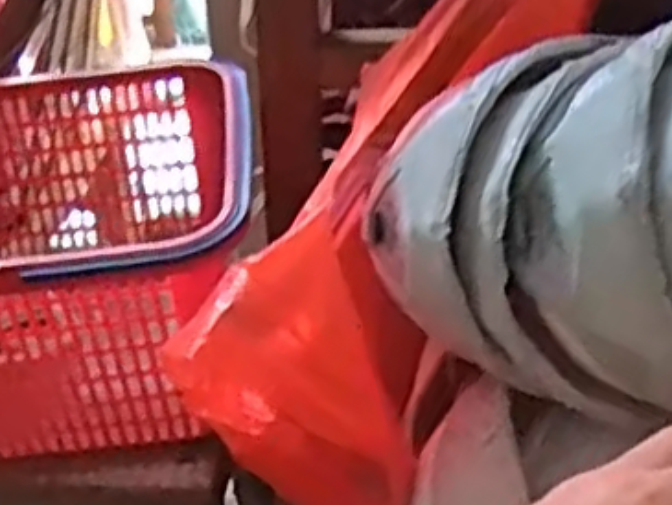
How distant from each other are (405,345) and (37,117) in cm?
36.7

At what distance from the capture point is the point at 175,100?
2.466ft

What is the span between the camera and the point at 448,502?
1.516ft

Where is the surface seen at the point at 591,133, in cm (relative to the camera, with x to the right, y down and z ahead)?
(9.2, -4.3, 39.8)

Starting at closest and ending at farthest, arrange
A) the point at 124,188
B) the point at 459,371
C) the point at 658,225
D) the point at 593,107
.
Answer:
the point at 658,225 < the point at 593,107 < the point at 459,371 < the point at 124,188

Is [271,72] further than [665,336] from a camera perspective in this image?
Yes

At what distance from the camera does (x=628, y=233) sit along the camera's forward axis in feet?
1.224

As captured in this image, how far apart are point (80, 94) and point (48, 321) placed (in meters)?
0.224

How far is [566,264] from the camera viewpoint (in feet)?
1.298

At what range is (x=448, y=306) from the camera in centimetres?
44.2

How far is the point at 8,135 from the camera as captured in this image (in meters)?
0.749

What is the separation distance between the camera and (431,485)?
1.556 ft

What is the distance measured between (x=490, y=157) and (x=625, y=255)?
70 millimetres

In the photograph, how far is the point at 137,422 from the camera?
2.106 feet

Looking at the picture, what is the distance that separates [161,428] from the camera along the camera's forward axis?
0.645 metres

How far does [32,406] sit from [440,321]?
11.78 inches

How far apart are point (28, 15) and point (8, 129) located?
174 mm

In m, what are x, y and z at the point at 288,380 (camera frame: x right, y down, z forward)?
(-0.022, 0.058, 0.484)

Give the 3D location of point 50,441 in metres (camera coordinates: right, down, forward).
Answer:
(-0.177, 0.117, 0.653)

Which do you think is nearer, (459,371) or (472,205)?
(472,205)

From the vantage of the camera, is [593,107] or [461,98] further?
[461,98]

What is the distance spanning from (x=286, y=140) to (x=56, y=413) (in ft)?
0.740

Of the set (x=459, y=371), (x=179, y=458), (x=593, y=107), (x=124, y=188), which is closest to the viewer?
(x=593, y=107)
